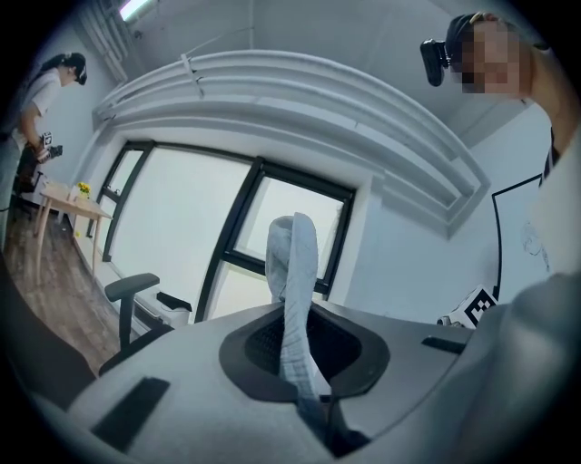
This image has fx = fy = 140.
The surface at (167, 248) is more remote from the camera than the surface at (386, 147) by 16.3 cm.
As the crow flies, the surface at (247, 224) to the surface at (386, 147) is 127.3 cm.
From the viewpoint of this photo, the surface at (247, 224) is 111.0 cm away.
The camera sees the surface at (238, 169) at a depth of 119.3 cm.
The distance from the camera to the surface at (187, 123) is 89.2 cm.
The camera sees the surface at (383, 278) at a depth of 80.4 cm.
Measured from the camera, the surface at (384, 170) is 92.1 cm away.
